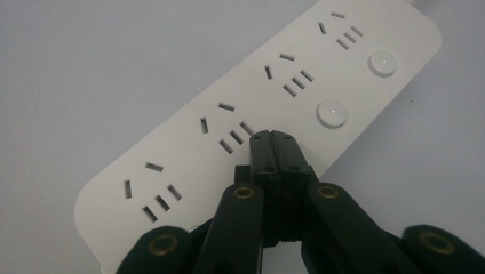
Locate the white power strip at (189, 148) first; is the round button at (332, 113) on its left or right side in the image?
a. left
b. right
b

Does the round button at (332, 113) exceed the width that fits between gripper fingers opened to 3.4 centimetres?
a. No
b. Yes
a

